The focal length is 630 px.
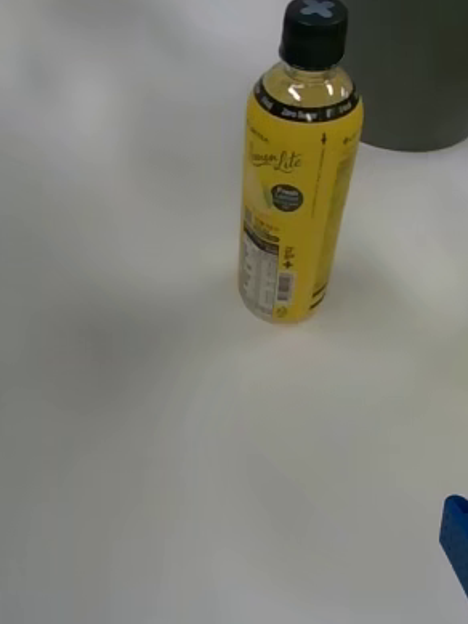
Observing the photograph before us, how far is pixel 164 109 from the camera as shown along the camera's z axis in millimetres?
595

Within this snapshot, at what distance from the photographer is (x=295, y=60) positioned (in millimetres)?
312

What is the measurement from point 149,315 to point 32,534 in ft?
0.553

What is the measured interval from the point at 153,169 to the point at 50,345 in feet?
0.640

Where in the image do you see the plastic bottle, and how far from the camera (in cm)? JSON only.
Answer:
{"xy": [298, 169], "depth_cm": 33.9}

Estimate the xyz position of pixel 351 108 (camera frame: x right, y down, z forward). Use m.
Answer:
(0.060, -0.104, 0.328)

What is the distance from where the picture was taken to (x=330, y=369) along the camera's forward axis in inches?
16.68

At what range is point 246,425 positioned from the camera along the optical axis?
39.6 cm

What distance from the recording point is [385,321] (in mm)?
450

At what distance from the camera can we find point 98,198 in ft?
1.698

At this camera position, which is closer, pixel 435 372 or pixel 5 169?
pixel 435 372

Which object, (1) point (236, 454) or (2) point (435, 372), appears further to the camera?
(2) point (435, 372)

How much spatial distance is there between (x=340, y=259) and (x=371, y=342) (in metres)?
0.079

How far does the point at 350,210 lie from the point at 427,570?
0.284 metres

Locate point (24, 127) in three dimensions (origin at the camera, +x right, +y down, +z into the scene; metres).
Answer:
(-0.190, -0.167, 0.571)

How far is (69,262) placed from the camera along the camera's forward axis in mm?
472

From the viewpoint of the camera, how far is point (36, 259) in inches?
18.58

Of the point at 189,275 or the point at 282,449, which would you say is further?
the point at 189,275
